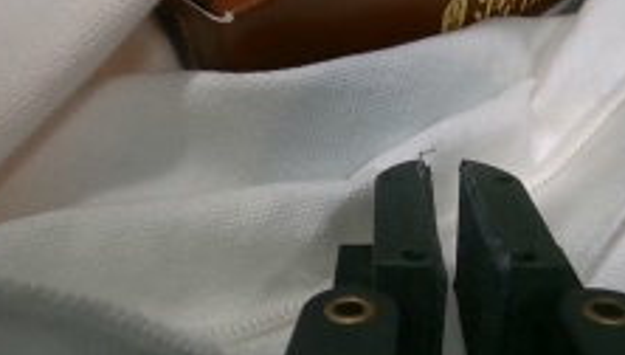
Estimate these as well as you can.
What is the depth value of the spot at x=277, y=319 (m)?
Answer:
0.097 m
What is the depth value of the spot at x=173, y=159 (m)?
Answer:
0.117 m
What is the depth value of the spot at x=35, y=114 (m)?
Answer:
0.111 m
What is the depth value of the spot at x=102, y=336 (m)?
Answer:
0.088 m
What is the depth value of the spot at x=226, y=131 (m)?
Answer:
0.102 m
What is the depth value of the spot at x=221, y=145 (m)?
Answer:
0.103 m
